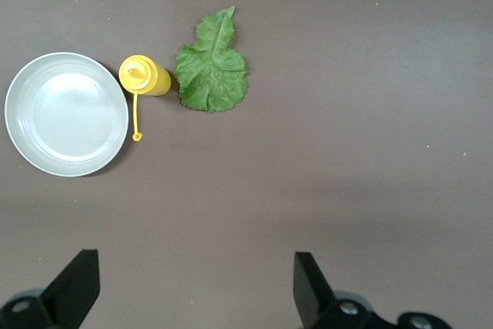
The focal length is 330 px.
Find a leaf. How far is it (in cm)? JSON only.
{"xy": [210, 71], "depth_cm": 53.5}
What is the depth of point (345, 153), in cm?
56.2
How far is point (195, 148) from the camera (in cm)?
56.2
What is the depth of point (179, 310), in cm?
59.3
